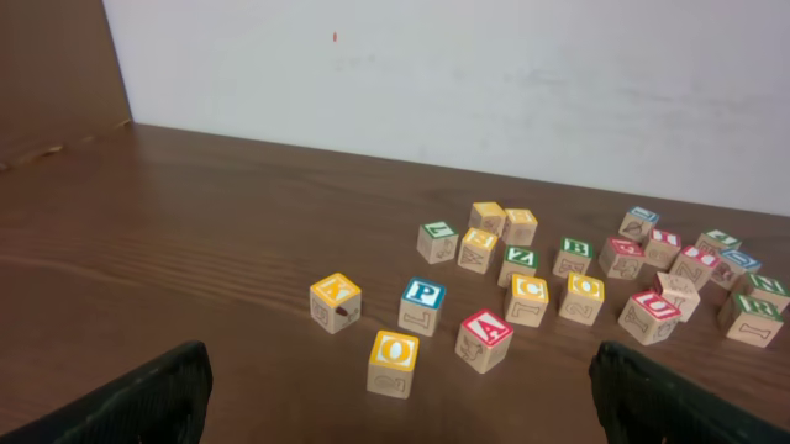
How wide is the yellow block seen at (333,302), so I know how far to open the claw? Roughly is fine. about 5 cm
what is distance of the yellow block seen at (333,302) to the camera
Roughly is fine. about 30 cm
